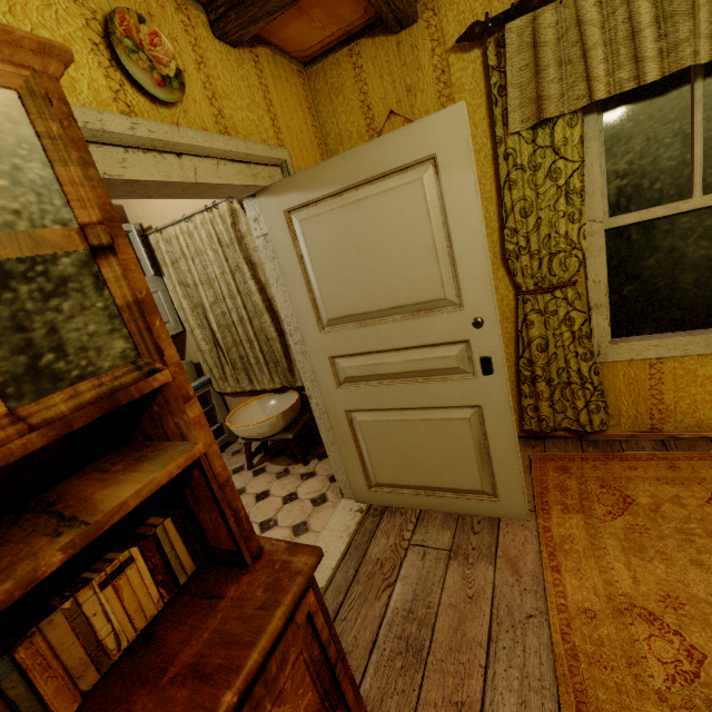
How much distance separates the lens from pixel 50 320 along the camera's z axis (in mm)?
643

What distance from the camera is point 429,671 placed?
1473mm

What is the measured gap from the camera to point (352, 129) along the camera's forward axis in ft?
7.95

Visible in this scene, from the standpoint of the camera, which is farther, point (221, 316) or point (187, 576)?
point (221, 316)

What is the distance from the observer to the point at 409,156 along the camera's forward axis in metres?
1.56

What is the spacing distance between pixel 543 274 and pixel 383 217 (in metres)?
1.15

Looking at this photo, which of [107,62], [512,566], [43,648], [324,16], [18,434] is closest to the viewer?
[18,434]

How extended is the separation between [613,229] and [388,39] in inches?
69.6

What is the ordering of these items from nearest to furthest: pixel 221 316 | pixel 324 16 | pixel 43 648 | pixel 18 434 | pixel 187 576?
pixel 18 434 < pixel 43 648 < pixel 187 576 < pixel 324 16 < pixel 221 316

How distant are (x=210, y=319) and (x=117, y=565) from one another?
2815 millimetres

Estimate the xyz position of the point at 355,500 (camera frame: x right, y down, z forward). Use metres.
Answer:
(0.00, 1.02, 2.51)

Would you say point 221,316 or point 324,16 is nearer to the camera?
point 324,16

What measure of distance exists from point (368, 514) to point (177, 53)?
8.73 feet

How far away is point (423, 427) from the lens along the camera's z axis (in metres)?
2.05

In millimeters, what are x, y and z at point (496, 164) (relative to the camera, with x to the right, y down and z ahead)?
(854, -1164, 2160)

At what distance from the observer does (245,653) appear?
0.76 meters

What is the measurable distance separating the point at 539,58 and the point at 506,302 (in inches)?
51.1

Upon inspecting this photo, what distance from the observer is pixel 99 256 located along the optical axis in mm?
718

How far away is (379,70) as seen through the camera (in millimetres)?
2227

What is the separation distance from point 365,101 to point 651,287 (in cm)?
213

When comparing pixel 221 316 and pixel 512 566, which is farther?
pixel 221 316

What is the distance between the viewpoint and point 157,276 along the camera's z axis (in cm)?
361

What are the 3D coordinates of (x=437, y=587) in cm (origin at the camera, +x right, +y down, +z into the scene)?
(41, 117, 180)
